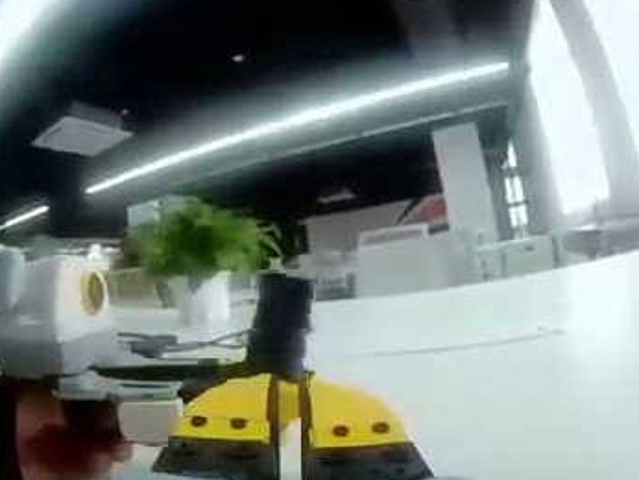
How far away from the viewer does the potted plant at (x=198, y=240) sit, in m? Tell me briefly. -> Relative to the camera, the potted plant at (x=198, y=240) sits at a depth of 0.913m.
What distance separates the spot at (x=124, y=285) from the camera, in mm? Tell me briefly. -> From the lens, the spot at (x=124, y=285) is about 3400mm away.
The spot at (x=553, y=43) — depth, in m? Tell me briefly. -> From the viewpoint of this photo, the spot at (x=553, y=43) is 2.469m away.
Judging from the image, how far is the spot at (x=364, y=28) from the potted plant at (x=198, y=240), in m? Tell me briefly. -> The estimated distance from the potted plant at (x=198, y=240) to the spot at (x=364, y=28) is 2.779m.
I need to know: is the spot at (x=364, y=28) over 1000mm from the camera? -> yes
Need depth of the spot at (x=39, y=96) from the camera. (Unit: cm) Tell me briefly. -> Along the camera's viewing axis, the spot at (x=39, y=96) is 298.6cm out.
